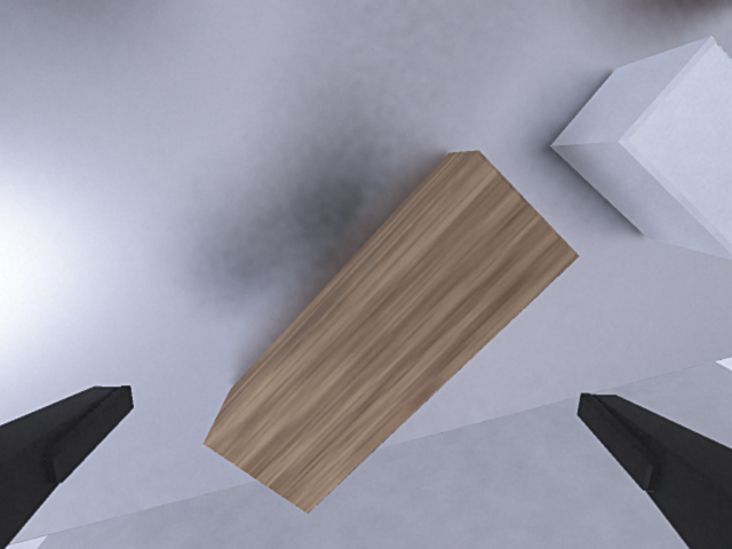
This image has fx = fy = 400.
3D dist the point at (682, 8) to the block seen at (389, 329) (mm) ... 117
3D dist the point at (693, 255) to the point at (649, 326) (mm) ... 26
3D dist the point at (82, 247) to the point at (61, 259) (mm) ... 8
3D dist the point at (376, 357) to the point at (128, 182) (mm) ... 85
